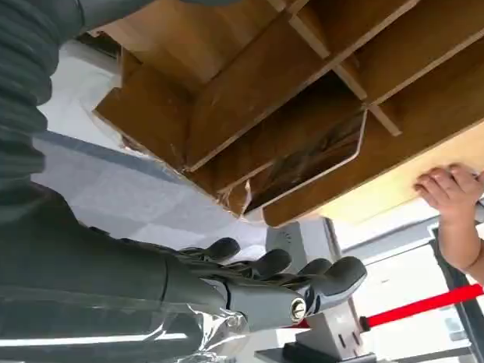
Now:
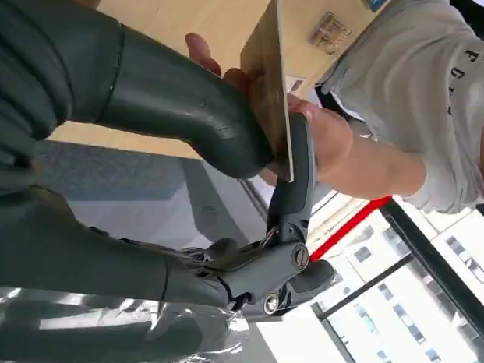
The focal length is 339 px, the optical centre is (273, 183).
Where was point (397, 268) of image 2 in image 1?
[447, 356]
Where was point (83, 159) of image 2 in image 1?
hidden
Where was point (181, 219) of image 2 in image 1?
[248, 225]
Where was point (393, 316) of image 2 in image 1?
out of view
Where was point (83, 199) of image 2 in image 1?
[170, 180]
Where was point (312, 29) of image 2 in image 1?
out of view
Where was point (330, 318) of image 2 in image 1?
out of view
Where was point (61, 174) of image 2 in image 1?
hidden
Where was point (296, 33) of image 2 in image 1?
out of view
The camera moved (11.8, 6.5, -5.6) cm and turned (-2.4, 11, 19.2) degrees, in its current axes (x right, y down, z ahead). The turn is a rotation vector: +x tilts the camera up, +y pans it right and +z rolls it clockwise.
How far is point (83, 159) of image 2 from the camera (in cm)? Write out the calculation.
Same point in image 1: hidden, so can't triangulate
Depth ~ 148.3 cm
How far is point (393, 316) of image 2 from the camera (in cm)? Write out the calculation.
Same point in image 1: out of view, so can't triangulate
Depth ~ 347.3 cm
